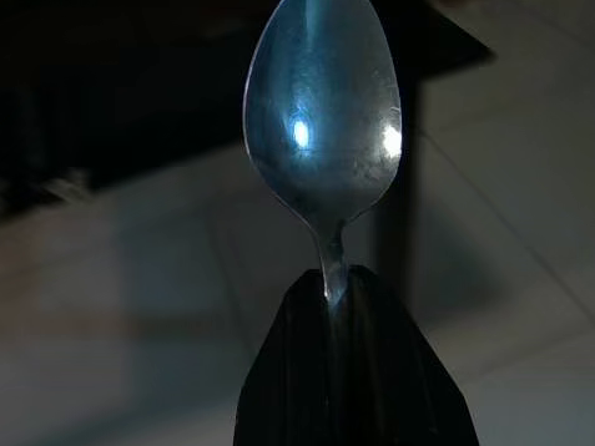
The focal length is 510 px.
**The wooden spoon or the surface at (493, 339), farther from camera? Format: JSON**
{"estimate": null}

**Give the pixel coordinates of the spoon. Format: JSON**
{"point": [319, 116]}

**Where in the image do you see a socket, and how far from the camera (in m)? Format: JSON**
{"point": null, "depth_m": null}

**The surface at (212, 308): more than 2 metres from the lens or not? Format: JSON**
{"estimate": false}

